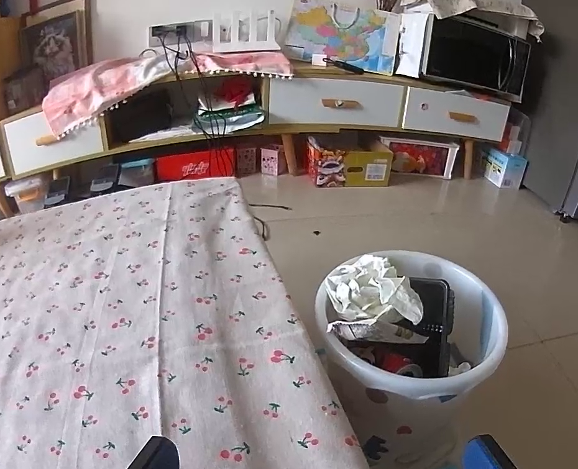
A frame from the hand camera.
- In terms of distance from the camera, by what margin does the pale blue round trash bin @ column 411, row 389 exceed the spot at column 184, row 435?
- roughly 0.053 m
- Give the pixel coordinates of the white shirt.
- I can't spot any white shirt.
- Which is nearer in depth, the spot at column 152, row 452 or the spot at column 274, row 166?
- the spot at column 152, row 452
